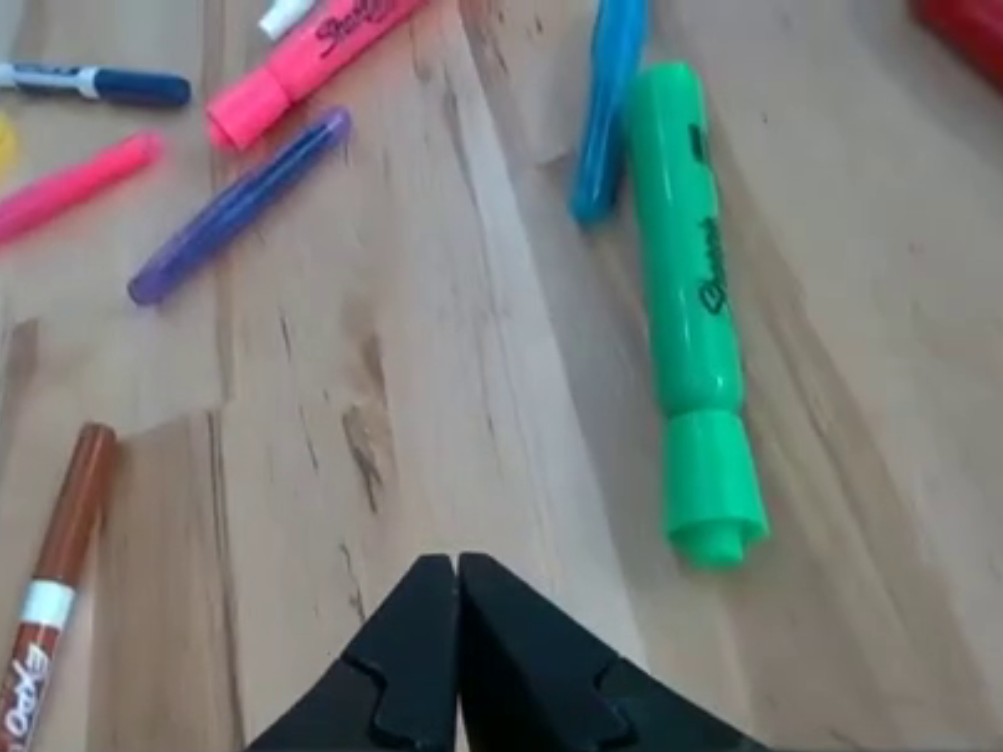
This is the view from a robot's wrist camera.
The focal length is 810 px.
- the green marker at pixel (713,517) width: 1.6 cm
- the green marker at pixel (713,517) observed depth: 14.8 cm
